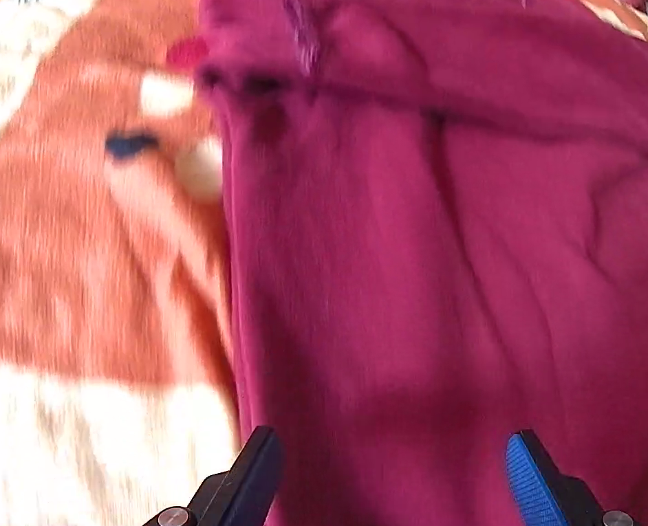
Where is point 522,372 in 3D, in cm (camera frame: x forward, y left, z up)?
(16.8, -8.7, -4.7)

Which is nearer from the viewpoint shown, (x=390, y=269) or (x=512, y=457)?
(x=512, y=457)

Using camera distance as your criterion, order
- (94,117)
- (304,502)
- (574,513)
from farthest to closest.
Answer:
(94,117) → (304,502) → (574,513)

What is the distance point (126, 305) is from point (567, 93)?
291 millimetres

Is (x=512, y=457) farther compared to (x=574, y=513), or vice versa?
(x=512, y=457)

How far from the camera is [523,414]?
0.158 metres

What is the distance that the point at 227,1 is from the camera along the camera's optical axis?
0.727 ft

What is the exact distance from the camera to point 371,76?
0.682 ft

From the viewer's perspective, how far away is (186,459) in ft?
0.433

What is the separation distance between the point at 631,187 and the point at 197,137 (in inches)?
10.75

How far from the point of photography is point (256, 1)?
0.731 feet

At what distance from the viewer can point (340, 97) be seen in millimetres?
215

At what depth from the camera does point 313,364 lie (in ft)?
0.502

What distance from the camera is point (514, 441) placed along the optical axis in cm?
9.7

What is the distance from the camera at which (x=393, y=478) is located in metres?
0.138

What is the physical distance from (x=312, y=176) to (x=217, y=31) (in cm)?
11.5

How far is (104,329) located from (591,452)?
0.699 feet

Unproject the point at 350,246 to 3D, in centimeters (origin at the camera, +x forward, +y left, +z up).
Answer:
(17.8, -1.1, 0.7)

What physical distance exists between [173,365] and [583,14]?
42.3cm

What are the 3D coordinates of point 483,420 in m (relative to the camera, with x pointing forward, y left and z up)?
(0.154, -0.064, -0.063)

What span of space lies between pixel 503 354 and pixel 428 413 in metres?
0.047

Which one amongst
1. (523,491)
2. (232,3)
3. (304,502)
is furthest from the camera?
(232,3)

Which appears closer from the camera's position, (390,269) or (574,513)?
(574,513)
